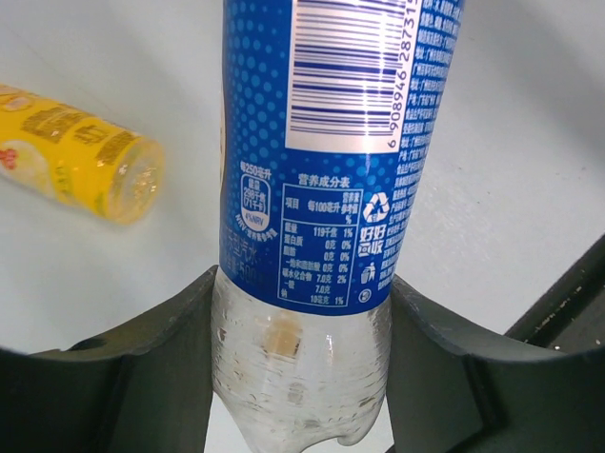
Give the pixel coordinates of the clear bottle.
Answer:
(322,141)

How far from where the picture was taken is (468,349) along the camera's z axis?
6.9 cm

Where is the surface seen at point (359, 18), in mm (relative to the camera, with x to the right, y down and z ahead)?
(10, -36, 64)

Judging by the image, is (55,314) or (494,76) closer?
(55,314)

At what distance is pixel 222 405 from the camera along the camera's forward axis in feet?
1.016

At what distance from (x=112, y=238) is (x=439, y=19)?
30.4 cm

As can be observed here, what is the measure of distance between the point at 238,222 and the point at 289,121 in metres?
0.027

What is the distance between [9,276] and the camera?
0.998ft

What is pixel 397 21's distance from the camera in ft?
0.216

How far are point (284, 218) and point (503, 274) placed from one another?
0.305 m

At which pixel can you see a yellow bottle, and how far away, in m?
[75,155], 0.241 m

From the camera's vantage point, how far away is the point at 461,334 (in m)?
0.081

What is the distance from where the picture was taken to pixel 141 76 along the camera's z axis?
0.311 metres

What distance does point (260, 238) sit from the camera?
8.5 centimetres

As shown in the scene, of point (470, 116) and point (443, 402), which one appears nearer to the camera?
point (443, 402)

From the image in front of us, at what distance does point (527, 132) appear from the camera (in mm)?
326

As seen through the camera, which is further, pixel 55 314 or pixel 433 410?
pixel 55 314

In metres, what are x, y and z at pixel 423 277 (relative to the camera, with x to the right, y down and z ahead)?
(0.105, 0.044, 0.320)

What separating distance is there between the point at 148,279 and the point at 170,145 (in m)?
0.113
